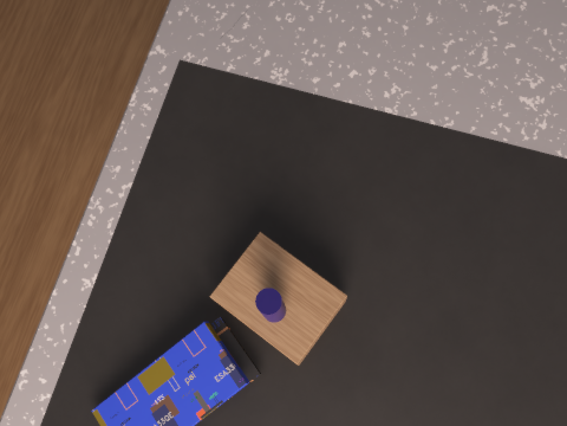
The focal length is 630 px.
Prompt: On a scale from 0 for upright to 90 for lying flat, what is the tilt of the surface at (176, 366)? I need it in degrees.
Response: 79

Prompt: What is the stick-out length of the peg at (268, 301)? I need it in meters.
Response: 0.051

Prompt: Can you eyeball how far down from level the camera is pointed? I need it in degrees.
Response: 74

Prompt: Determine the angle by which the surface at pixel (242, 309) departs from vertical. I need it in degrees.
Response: 90

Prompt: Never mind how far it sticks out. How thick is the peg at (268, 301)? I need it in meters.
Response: 0.017

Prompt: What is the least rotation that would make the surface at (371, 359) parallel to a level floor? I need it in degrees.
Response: 0

